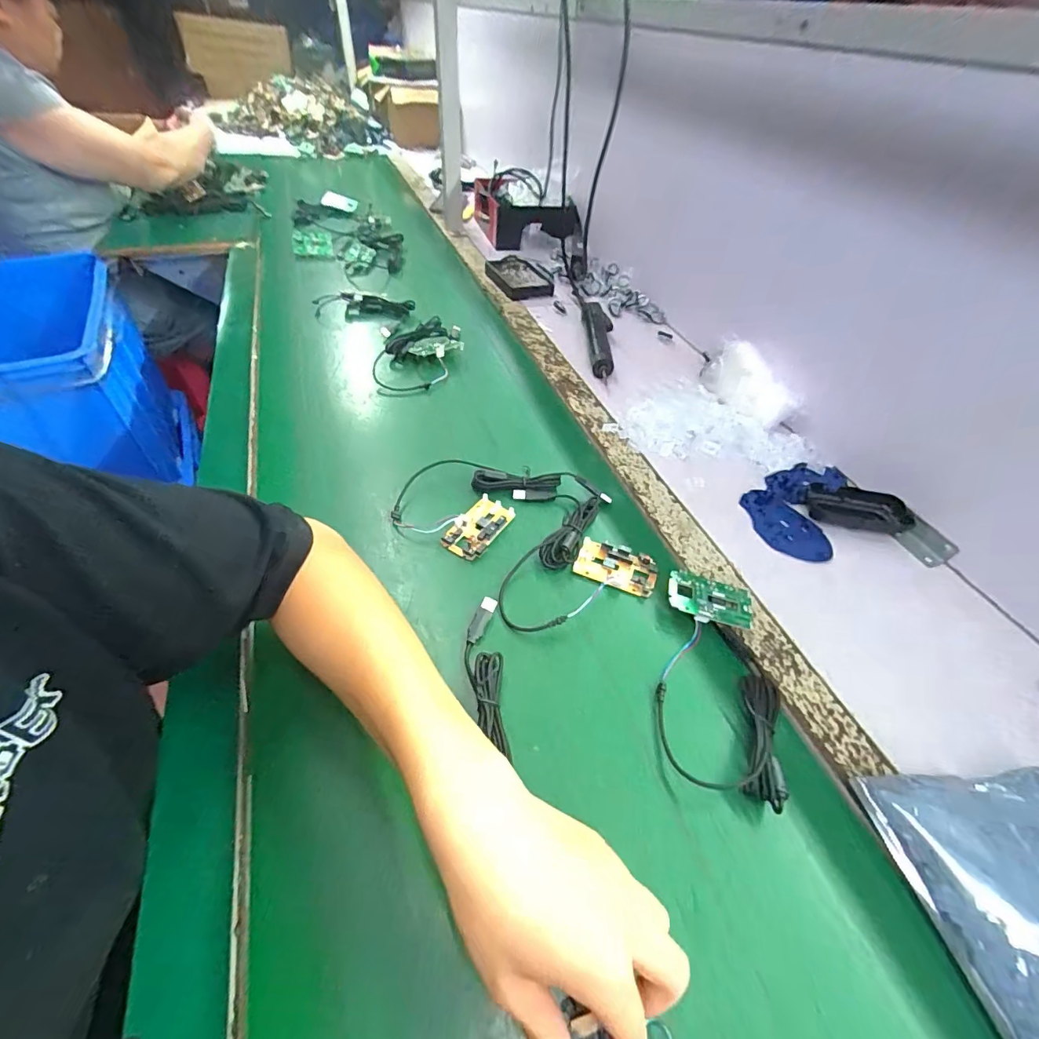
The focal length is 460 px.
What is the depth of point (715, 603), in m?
0.430
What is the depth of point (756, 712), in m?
0.361
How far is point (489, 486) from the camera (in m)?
0.511
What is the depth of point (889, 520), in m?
0.528
